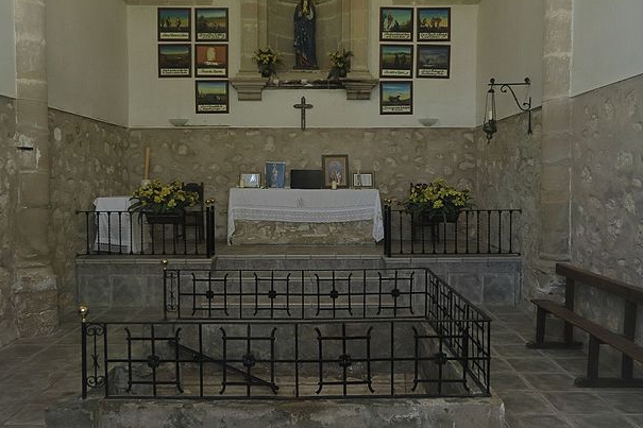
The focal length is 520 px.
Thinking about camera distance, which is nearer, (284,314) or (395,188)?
(284,314)

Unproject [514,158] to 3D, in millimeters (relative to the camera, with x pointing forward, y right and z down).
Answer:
(6881, 2554, -734)

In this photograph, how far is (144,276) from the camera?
20.4 feet

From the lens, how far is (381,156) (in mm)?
9134

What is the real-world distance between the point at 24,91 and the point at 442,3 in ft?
22.2

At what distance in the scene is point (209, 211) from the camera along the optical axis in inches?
255

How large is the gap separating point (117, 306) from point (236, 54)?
491cm

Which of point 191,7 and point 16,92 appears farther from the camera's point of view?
point 191,7

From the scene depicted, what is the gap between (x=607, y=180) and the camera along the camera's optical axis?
4.66 meters

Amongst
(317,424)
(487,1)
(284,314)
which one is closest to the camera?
(317,424)

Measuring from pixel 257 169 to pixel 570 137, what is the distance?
5244 mm

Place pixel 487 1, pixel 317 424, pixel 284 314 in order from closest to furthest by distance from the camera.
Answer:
pixel 317 424 → pixel 284 314 → pixel 487 1

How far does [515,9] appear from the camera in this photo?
6797 millimetres

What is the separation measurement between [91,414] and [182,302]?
302 cm

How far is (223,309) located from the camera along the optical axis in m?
5.11

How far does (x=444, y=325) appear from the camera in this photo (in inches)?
178

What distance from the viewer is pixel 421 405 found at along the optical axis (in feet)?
9.40

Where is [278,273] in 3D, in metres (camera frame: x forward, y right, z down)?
(6.21, -0.51, 0.71)

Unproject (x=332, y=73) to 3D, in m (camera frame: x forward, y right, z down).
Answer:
(9.00, 0.18, -2.45)

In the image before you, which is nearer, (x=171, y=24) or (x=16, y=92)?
(x=16, y=92)

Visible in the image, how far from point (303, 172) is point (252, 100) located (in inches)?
65.6

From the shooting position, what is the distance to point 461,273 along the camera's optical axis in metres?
6.37

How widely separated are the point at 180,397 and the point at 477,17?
820 cm
